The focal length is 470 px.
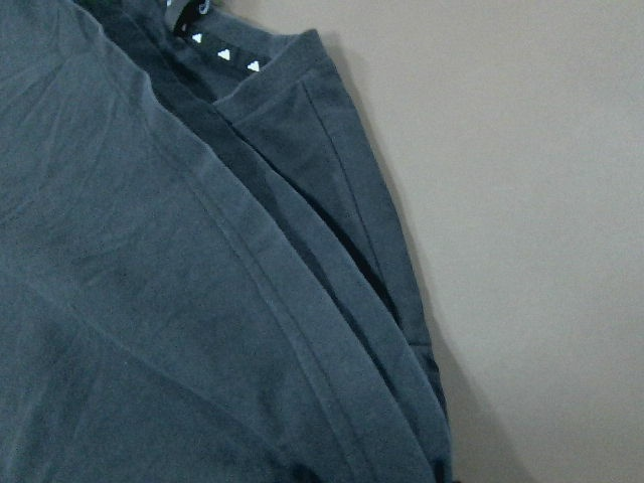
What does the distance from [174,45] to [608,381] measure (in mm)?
244

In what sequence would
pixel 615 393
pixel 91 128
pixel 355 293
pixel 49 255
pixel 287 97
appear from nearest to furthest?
1. pixel 615 393
2. pixel 355 293
3. pixel 287 97
4. pixel 49 255
5. pixel 91 128

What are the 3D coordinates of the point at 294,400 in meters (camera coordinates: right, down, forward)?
(-0.010, 0.058, 0.168)

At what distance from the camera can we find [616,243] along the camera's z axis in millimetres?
151

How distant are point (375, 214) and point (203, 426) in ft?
0.348

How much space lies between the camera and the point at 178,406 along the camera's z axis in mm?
188

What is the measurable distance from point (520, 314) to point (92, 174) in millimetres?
211

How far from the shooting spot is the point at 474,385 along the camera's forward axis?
0.156 m

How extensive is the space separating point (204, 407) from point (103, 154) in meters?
0.141

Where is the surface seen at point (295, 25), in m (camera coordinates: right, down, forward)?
(-0.014, -0.106, 0.229)

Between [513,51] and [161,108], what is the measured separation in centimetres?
14.8

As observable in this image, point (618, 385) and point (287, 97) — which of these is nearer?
point (618, 385)

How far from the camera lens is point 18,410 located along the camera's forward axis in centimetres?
21.3

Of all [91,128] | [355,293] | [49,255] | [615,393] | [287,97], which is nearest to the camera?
[615,393]

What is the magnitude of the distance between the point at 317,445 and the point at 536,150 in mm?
130

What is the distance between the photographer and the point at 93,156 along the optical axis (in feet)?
0.795

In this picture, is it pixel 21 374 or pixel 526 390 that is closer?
pixel 526 390

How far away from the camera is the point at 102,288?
208 millimetres

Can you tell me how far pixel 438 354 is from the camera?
16.3 cm

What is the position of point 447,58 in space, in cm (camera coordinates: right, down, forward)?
(5.1, -7.5, 19.2)

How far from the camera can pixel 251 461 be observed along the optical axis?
17.1 centimetres

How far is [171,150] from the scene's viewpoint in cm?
21.6

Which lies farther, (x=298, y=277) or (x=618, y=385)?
(x=298, y=277)
